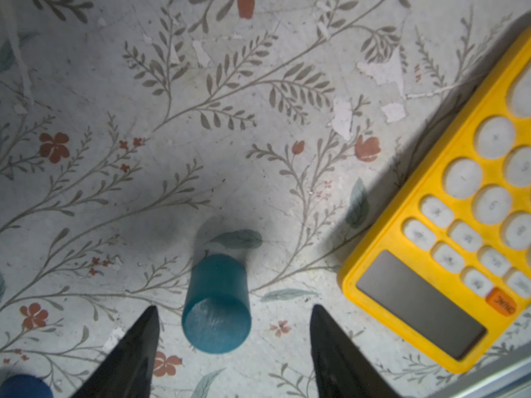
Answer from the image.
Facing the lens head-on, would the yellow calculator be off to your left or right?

left

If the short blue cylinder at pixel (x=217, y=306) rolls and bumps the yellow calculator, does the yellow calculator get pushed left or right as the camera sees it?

right

